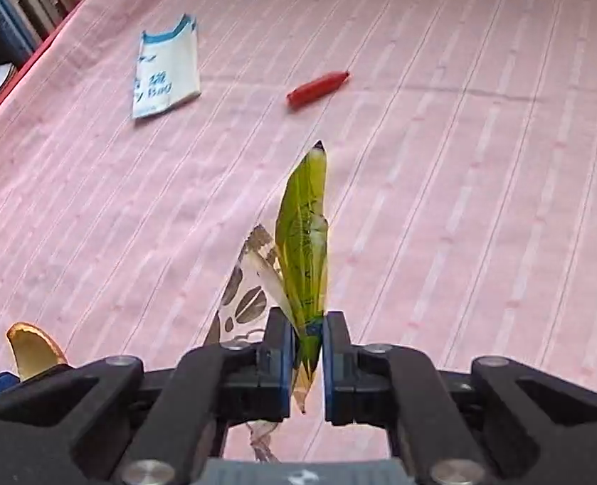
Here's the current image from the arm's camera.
how much deeper in the frame is point column 494, row 58 than the green snack wrapper located at column 306, row 240
Answer in inches. -> 7.0
Is the distance from the camera to point column 208, row 188 greater than the distance to point column 448, row 145? -> Yep.
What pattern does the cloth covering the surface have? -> Stripes
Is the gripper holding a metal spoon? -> No, it isn't.
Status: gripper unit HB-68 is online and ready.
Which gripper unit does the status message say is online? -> The gripper unit that is online is HB-68.
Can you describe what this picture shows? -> A black gripper holds a crumpled green wrapper above a pink striped cloth, with a red item and a white and blue packet lying farther back.
